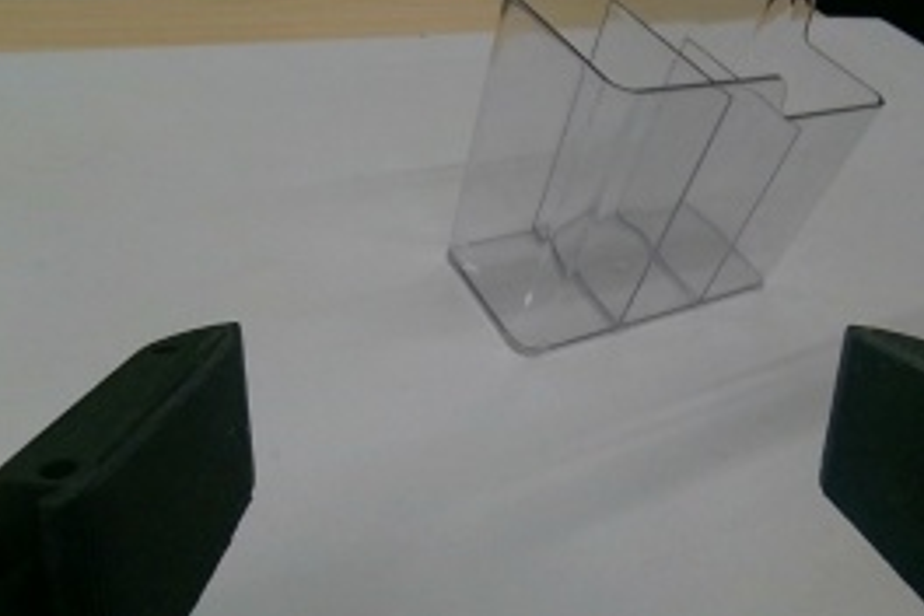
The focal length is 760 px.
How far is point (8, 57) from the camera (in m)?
0.319
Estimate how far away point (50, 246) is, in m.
0.254
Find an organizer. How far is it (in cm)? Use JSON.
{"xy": [673, 124], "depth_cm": 20.6}
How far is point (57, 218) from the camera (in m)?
0.263
